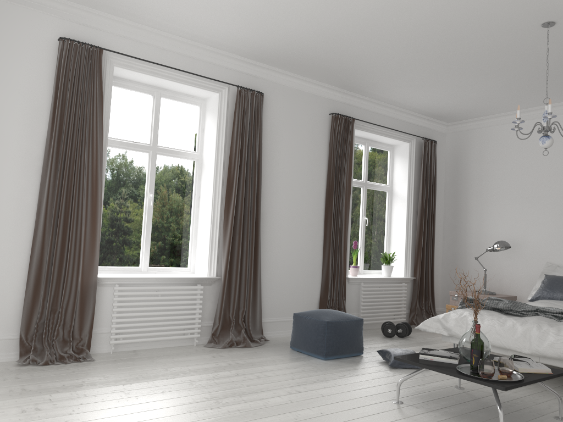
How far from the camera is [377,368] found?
14.3 feet

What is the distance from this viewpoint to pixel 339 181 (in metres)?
6.10

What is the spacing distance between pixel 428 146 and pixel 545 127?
10.2ft

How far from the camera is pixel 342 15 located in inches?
163

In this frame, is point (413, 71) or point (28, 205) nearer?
point (28, 205)

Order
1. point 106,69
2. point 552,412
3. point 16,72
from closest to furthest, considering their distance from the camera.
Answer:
point 552,412 < point 16,72 < point 106,69

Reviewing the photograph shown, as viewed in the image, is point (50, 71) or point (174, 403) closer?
point (174, 403)

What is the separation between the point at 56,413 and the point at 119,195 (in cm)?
241

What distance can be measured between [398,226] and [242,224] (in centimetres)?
286

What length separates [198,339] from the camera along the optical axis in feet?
16.2

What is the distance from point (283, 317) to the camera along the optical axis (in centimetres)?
559

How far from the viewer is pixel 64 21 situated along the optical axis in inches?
166

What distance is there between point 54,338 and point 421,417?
9.53 feet

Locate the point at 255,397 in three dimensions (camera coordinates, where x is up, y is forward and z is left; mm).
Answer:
(-1280, 3345, 179)

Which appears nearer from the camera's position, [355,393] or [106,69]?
[355,393]

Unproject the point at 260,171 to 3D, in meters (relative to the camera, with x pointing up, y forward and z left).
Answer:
(0.43, 5.29, 0.22)

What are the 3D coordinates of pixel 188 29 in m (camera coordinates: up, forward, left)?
(1.71, 4.61, 0.88)

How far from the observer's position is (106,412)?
290cm

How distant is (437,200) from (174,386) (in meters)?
5.21

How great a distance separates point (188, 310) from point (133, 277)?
0.71 meters

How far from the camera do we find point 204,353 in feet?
15.0

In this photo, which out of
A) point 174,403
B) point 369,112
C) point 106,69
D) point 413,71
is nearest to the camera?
point 174,403

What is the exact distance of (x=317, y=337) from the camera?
15.0 ft
